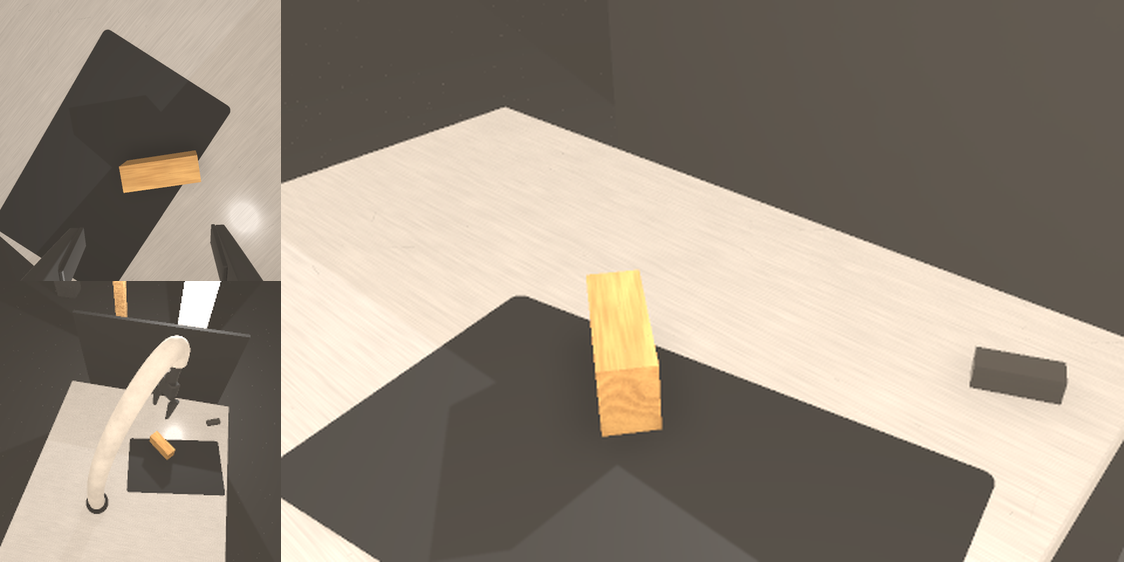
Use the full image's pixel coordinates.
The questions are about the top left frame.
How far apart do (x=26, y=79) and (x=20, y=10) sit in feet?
0.381

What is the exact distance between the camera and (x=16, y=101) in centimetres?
48.4

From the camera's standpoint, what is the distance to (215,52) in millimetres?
418

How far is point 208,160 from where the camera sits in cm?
43.5

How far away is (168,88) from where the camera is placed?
436 millimetres

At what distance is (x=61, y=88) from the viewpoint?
0.468 m

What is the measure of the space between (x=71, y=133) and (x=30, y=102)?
9.1cm

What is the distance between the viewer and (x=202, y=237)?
449mm

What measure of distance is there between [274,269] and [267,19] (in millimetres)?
428

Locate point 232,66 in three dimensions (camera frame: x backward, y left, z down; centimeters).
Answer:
(-41.5, -15.4, -12.2)

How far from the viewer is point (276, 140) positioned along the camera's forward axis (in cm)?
41.3

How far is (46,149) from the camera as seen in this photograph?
1.582ft

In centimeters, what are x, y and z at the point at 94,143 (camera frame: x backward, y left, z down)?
(-46.6, 8.0, 0.5)
